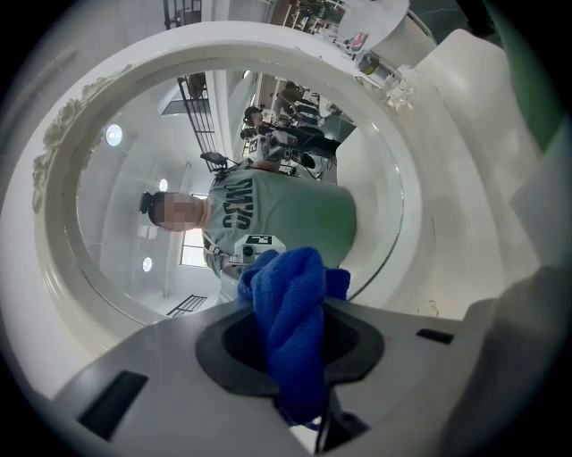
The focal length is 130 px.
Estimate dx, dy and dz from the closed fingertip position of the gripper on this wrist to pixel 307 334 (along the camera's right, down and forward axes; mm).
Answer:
(4, 4, -48)

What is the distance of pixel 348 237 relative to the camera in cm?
55.5

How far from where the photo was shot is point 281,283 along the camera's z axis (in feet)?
0.267

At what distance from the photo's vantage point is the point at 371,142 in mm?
234

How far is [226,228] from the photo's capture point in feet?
1.706

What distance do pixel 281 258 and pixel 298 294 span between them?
28 millimetres

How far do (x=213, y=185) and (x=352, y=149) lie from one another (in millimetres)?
708

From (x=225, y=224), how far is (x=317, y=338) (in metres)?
0.537

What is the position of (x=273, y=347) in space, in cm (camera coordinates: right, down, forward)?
(-0.7, 6.7, 6.2)

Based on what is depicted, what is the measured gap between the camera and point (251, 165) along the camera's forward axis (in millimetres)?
596

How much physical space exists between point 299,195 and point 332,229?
0.198 metres

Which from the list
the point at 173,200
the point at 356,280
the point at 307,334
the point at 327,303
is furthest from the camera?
the point at 173,200

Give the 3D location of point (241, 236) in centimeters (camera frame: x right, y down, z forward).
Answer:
(-16.9, 2.7, 50.7)

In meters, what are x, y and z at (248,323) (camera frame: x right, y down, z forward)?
(-0.022, 0.057, 0.070)

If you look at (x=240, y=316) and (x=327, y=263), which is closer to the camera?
(x=240, y=316)

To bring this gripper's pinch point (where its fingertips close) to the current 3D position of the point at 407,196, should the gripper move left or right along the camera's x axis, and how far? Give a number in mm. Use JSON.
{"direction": "right", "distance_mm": 192}

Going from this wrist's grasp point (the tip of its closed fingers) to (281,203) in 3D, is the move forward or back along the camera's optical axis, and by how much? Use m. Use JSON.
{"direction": "forward", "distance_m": 0.419}

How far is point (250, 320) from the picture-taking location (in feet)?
0.235

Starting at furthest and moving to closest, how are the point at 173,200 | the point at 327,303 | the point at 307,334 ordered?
the point at 173,200
the point at 327,303
the point at 307,334

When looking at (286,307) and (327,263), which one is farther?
(327,263)

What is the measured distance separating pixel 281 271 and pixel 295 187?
515 mm

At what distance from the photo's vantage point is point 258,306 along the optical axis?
0.254 ft

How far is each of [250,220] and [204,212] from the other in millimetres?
265

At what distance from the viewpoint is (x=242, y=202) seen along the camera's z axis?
0.531 metres

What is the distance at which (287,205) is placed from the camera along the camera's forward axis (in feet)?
1.742

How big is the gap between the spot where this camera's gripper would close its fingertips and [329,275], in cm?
3.5

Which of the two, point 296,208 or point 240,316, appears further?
point 296,208
